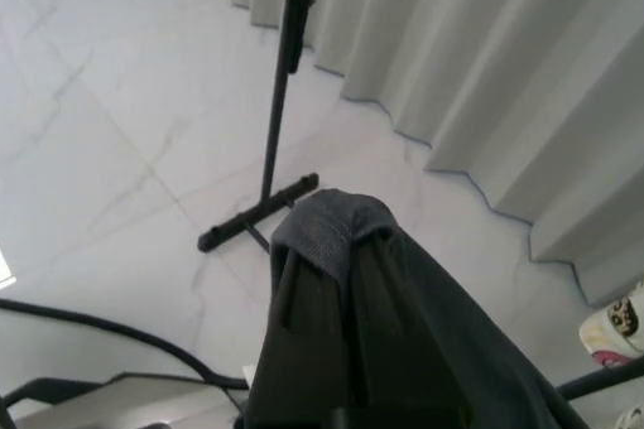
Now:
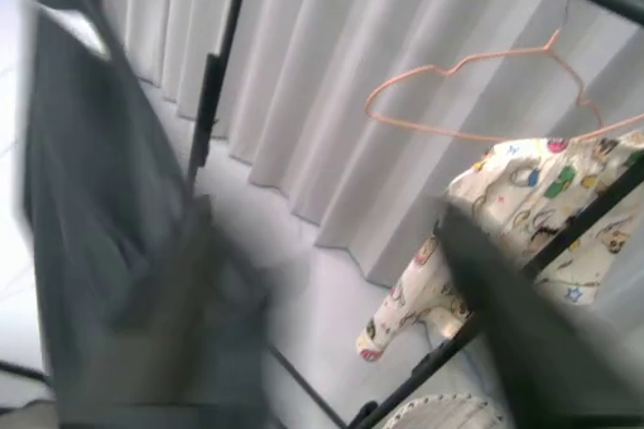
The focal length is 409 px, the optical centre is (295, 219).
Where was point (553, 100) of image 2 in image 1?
out of view
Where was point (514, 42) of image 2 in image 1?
out of view
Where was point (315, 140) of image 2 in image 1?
[428, 33]
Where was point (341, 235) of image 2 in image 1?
[462, 155]
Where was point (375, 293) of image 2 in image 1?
[507, 225]
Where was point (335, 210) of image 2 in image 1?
[456, 123]
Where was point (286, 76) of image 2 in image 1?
out of view
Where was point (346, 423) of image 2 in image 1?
hidden
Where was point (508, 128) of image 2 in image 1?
out of view
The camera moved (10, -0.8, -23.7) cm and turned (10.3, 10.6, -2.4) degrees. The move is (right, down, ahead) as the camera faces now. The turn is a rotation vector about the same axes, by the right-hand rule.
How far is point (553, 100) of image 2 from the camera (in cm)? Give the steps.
Match in image 1: out of view, so can't triangulate
Depth by eye ≈ 99.0 cm
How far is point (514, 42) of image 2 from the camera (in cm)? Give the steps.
Match in image 1: out of view, so can't triangulate
Depth by eye ≈ 100.4 cm
